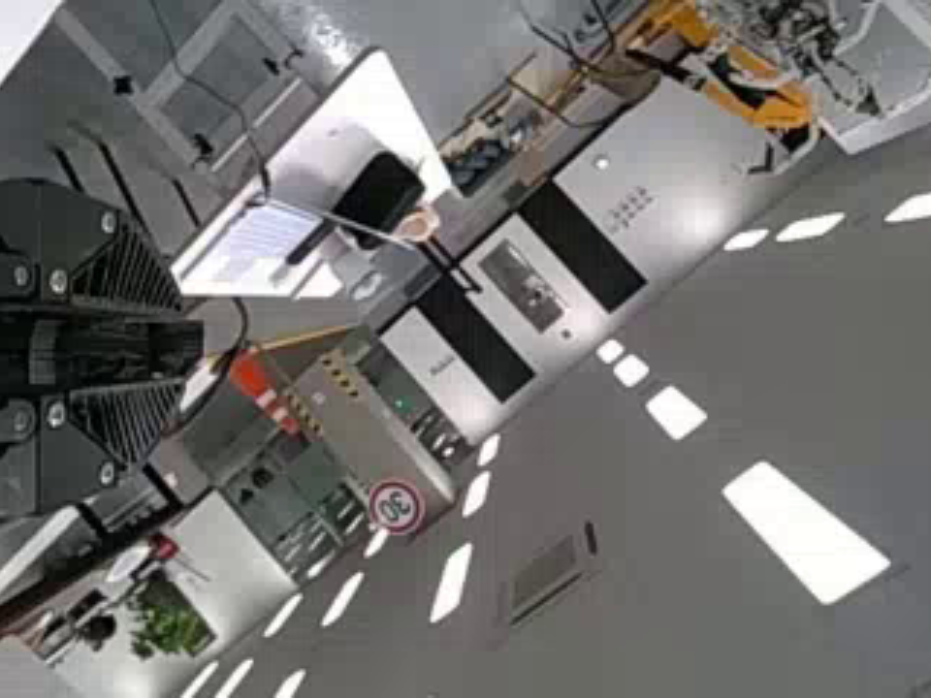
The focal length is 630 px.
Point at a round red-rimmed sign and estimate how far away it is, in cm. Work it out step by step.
Position in the image: (397, 501)
Endpoints: (370, 507), (423, 507)
Size in pixels = 423 - 370 = 53 px
Physical size: about 42.2 cm
Distance = focal length * physical size / size in pixels = 630 * 42.2 / 53 = 501.6 cm
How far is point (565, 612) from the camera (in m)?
3.566
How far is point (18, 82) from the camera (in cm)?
148.3
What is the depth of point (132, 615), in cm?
766.9
